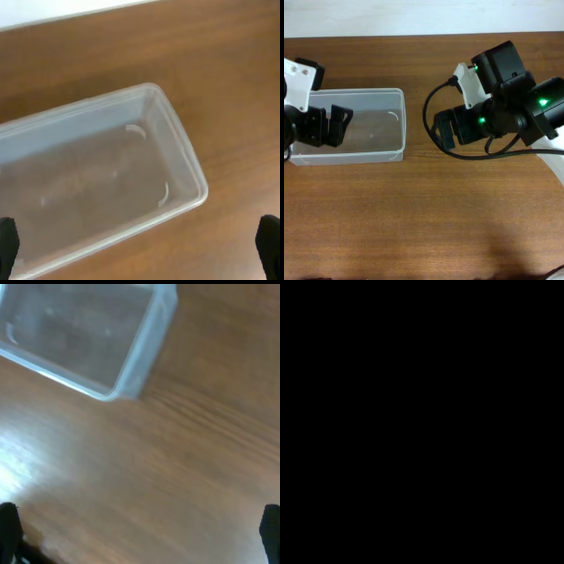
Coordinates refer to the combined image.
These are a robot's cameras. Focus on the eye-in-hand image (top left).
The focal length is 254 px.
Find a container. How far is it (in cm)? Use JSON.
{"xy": [189, 155], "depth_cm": 34.8}
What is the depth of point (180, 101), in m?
0.487
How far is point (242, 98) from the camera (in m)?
0.507
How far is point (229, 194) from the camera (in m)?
0.436
